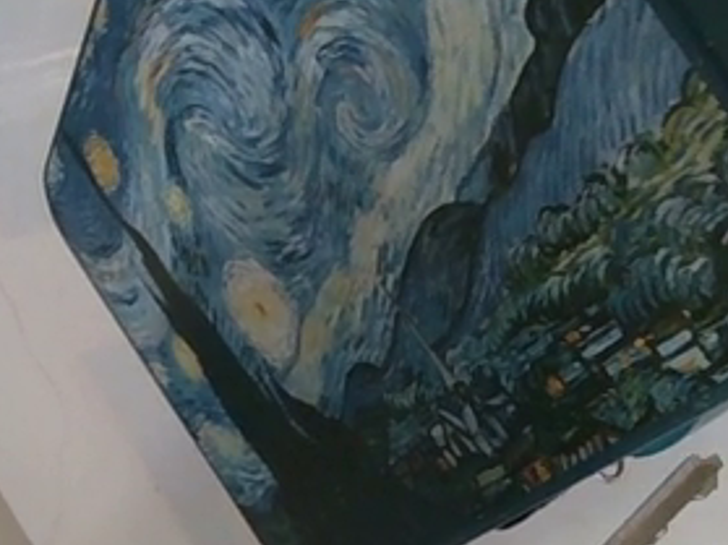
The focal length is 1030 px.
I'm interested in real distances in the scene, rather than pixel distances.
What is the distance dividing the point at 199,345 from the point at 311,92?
83mm

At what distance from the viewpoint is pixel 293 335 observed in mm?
206

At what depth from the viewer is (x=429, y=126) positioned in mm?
157

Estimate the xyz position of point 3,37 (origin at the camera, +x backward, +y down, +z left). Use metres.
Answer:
(-0.429, -0.090, 0.139)

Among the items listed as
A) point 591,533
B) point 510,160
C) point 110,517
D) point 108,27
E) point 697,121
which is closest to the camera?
point 697,121

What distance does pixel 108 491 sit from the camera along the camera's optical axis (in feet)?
1.754

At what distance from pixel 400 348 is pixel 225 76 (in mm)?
58

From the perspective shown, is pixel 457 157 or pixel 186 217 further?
pixel 186 217

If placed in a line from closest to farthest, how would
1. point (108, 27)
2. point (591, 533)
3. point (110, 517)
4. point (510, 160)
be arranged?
point (510, 160) → point (108, 27) → point (591, 533) → point (110, 517)

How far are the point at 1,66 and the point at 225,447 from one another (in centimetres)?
25.5

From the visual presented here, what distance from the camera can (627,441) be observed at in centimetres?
14.8

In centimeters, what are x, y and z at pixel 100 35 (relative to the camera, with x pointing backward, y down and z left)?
(-22.0, -4.7, 5.2)

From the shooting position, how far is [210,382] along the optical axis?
0.791 feet

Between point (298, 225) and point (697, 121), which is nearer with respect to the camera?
point (697, 121)

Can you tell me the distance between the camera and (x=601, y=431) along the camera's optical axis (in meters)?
0.151

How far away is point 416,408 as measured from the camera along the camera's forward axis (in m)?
0.184

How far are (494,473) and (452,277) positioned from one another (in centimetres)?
3.6

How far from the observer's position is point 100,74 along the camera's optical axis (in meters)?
0.225

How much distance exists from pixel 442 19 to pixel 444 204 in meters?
0.028

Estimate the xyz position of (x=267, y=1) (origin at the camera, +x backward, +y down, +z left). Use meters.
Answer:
(-0.176, -0.044, 0.015)

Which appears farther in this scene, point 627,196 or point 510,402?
point 510,402

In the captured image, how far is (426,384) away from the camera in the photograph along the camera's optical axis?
0.179 meters

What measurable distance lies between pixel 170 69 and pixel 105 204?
0.170 feet
